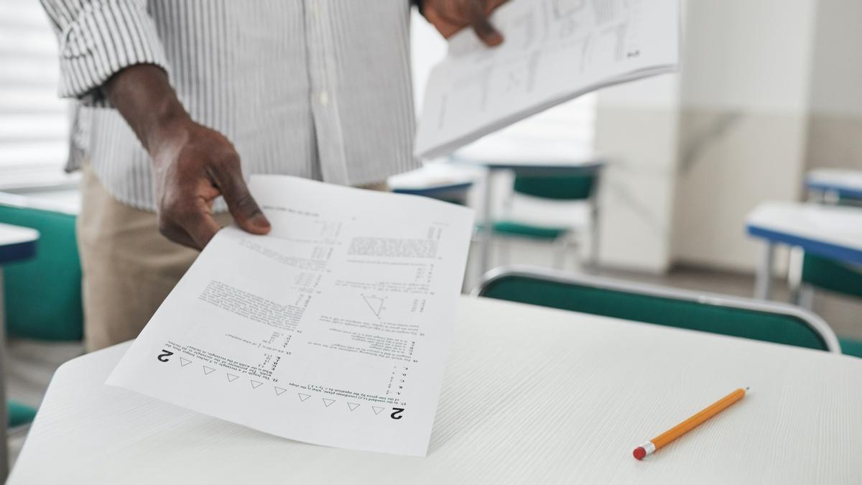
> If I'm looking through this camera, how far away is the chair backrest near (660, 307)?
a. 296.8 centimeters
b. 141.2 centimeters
b
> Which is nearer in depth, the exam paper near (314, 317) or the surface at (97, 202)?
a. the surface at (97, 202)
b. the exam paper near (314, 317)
b
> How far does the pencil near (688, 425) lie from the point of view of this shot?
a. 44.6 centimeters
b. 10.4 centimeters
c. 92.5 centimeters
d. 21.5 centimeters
c
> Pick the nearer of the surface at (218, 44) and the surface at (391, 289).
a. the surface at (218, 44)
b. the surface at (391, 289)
b
